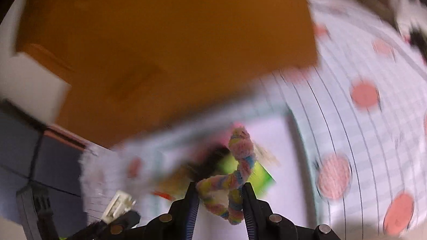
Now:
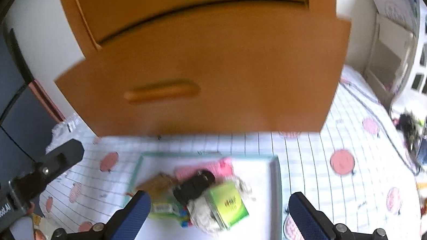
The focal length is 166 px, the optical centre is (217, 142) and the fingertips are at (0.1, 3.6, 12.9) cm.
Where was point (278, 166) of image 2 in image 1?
[293, 118]
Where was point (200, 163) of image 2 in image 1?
[214, 140]
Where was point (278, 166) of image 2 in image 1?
[293, 118]
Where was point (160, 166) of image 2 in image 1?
[179, 156]
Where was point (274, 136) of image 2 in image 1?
[282, 86]
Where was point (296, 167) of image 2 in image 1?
[313, 111]
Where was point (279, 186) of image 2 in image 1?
[299, 138]
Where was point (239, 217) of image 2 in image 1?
[265, 187]
